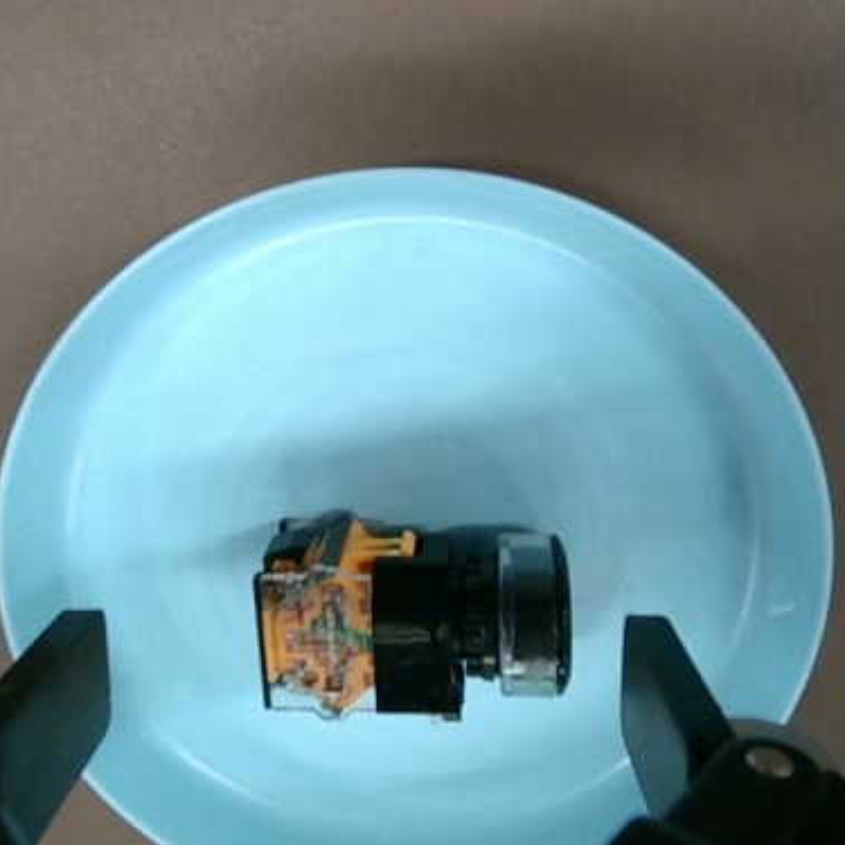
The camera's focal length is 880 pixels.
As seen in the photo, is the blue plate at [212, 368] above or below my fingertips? The blue plate at [212, 368] appears above the fingertips in the photo.
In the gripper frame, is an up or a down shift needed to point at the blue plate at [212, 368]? Shift up.
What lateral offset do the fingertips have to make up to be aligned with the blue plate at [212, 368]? Approximately 1.4 inches to the left.
